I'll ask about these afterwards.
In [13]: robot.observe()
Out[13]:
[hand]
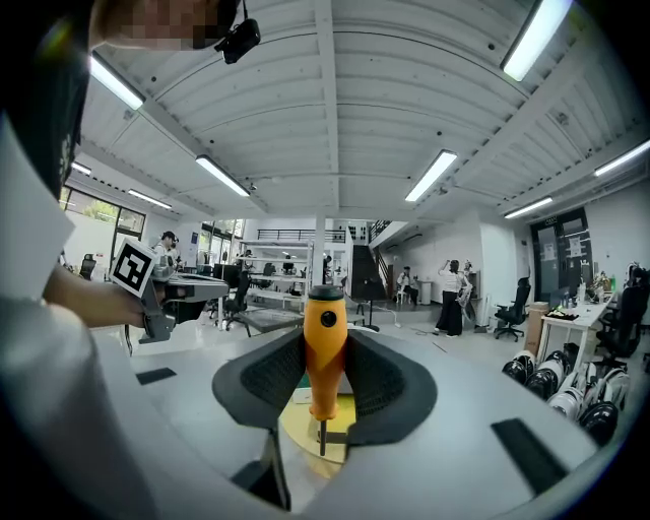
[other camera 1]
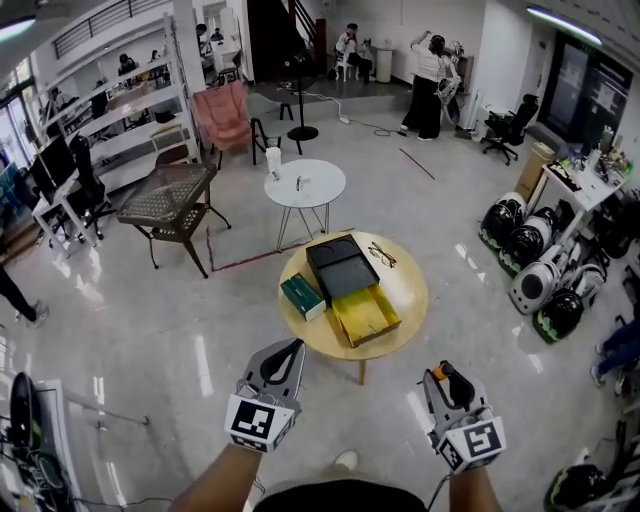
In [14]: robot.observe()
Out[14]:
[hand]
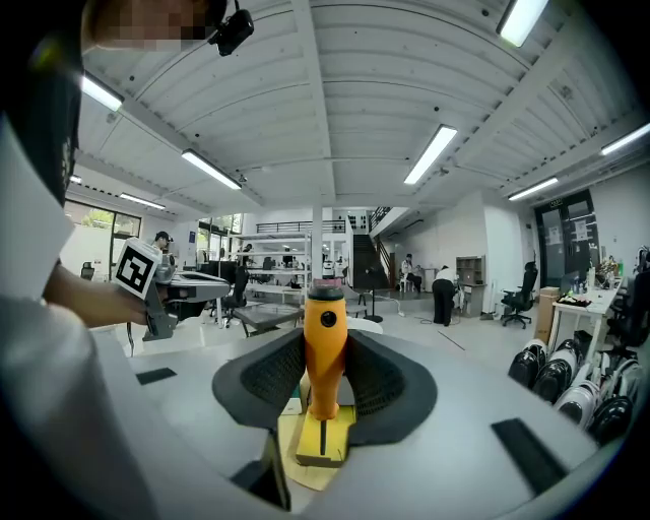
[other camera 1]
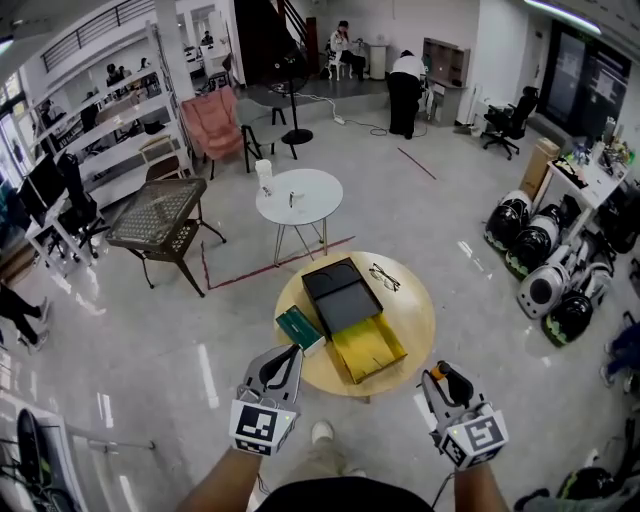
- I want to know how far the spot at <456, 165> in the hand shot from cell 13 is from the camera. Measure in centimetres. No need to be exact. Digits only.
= 175
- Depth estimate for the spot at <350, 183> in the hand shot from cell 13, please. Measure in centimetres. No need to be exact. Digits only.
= 275
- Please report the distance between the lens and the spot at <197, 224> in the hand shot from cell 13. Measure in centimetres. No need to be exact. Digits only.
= 556
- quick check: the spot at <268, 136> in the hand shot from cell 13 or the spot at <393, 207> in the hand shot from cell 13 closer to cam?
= spot at <268, 136> in the hand shot from cell 13
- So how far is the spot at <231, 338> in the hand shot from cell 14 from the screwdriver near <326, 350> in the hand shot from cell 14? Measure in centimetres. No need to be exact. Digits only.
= 284
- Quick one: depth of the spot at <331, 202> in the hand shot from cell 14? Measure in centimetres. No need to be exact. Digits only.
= 370
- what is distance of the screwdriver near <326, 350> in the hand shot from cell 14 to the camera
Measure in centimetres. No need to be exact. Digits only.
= 10
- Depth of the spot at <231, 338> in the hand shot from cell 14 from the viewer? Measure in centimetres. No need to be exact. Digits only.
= 211
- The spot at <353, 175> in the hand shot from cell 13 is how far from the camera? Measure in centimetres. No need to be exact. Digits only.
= 227
